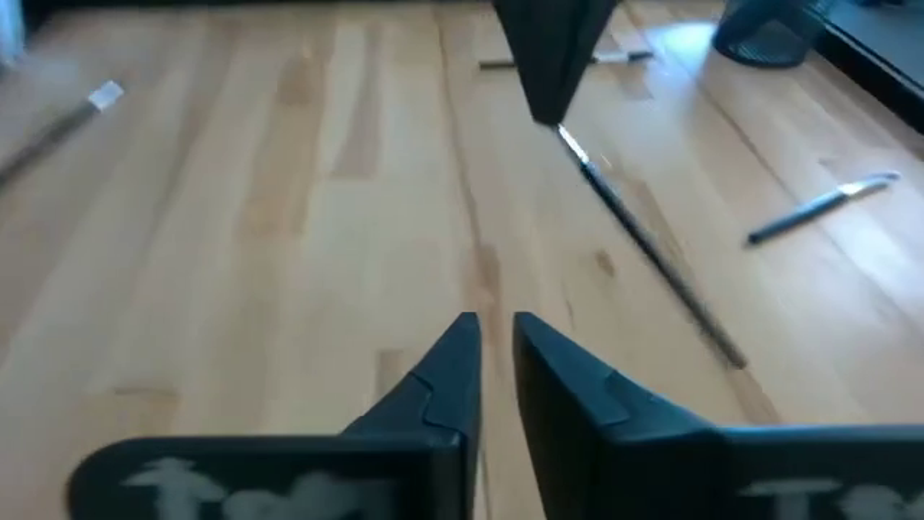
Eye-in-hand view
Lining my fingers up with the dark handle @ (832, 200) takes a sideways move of 23 cm right.
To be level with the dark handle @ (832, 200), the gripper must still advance 20 cm.
